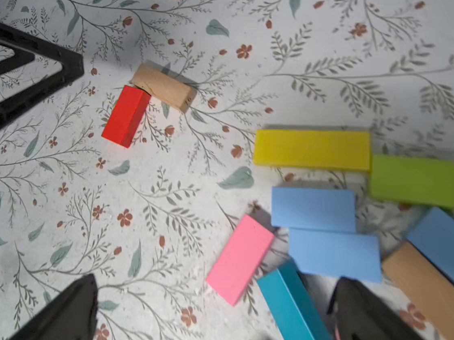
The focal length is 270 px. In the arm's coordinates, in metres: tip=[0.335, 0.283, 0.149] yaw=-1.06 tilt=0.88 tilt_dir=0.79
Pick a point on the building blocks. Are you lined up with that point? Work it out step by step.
Building blocks: pixel (326, 249)
Where the gripper would land, going straight down: (270, 272)
Error right in the picture ~ 0.040 m
Error up in the picture ~ 0.016 m
Picture right, in the arm's axes = (cos(yaw), sin(yaw)) = (cos(-1.06), sin(-1.06)) = (0.489, -0.872)
Picture up, in the arm's axes = (-sin(yaw), cos(yaw)) = (0.872, 0.489)
Move = error right * picture right + error up * picture up = 0.040 * (0.489, -0.872) + 0.016 * (0.872, 0.489) = (0.034, -0.027) m
New position = tip + move = (0.335, 0.283) + (0.034, -0.027) = (0.369, 0.256) m
Length of the move = sqrt(0.034**2 + (-0.027)**2) = 0.043 m
Lined up (within 0.02 m)? 0.043 >= 0.02, so no
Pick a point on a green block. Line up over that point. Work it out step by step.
Green block: pixel (422, 182)
Where the gripper would land, going straight down: (270, 272)
Error right in the picture ~ 0.107 m
Error up in the picture ~ 0.057 m
Picture right, in the arm's axes = (cos(yaw), sin(yaw)) = (cos(-1.06), sin(-1.06)) = (0.489, -0.872)
Picture up, in the arm's axes = (-sin(yaw), cos(yaw)) = (0.872, 0.489)
Move = error right * picture right + error up * picture up = 0.107 * (0.489, -0.872) + 0.057 * (0.872, 0.489) = (0.102, -0.065) m
New position = tip + move = (0.335, 0.283) + (0.102, -0.065) = (0.437, 0.218) m
Length of the move = sqrt(0.102**2 + (-0.065)**2) = 0.121 m
Already lined up (within 0.02 m)? 0.121 >= 0.02, so no
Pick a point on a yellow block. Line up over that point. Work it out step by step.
Yellow block: pixel (311, 150)
Where the gripper would land, going straight down: (270, 272)
Error right in the picture ~ 0.037 m
Error up in the picture ~ 0.086 m
Picture right, in the arm's axes = (cos(yaw), sin(yaw)) = (cos(-1.06), sin(-1.06)) = (0.489, -0.872)
Picture up, in the arm's axes = (-sin(yaw), cos(yaw)) = (0.872, 0.489)
Move = error right * picture right + error up * picture up = 0.037 * (0.489, -0.872) + 0.086 * (0.872, 0.489) = (0.093, 0.010) m
New position = tip + move = (0.335, 0.283) + (0.093, 0.010) = (0.428, 0.293) m
Length of the move = sqrt(0.093**2 + 0.010**2) = 0.094 m
Already lined up (within 0.02 m)? 0.094 >= 0.02, so no
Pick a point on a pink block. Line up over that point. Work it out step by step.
Pink block: pixel (239, 259)
Where the gripper would land, going straight down: (270, 272)
Error right in the picture ~ -0.025 m
Error up in the picture ~ 0.008 m
Picture right, in the arm's axes = (cos(yaw), sin(yaw)) = (cos(-1.06), sin(-1.06)) = (0.489, -0.872)
Picture up, in the arm's axes = (-sin(yaw), cos(yaw)) = (0.872, 0.489)
Move = error right * picture right + error up * picture up = -0.025 * (0.489, -0.872) + 0.008 * (0.872, 0.489) = (-0.005, 0.026) m
New position = tip + move = (0.335, 0.283) + (-0.005, 0.026) = (0.330, 0.309) m
Length of the move = sqrt((-0.005)**2 + 0.026**2) = 0.026 m
Already lined up (within 0.02 m)? 0.026 >= 0.02, so no
